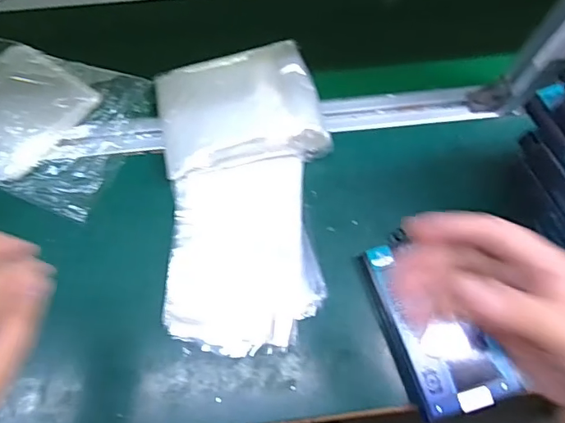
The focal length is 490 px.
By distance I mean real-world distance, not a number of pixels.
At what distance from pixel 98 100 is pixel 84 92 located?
0.057ft

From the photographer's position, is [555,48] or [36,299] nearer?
[36,299]

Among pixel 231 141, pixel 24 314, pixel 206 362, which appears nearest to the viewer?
pixel 24 314

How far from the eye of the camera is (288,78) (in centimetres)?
54.1

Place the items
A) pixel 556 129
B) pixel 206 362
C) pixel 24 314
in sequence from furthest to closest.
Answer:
pixel 206 362 > pixel 556 129 > pixel 24 314

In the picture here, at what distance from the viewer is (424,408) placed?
0.457 meters

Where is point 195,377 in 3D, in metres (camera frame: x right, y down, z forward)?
(-0.083, 0.157, 0.460)

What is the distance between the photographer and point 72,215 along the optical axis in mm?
503

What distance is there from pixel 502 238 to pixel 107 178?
15.53 inches

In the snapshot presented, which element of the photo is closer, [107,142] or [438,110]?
[107,142]

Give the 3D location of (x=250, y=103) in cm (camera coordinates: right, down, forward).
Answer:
(-3.5, -11.7, 53.1)

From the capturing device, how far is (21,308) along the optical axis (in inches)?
11.19

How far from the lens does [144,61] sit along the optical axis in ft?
3.097

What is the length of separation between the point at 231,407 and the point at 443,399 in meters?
0.193

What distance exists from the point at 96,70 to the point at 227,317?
1.042 feet

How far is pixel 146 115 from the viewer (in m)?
0.562

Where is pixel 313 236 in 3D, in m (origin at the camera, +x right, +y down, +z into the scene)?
(0.032, 0.026, 0.524)

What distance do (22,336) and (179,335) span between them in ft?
0.661

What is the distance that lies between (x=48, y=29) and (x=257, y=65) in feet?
1.777

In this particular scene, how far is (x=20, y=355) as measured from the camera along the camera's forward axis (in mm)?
282

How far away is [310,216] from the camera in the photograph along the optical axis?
531mm

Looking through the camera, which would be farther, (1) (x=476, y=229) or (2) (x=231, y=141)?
(2) (x=231, y=141)

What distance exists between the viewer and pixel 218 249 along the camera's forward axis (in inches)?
20.17
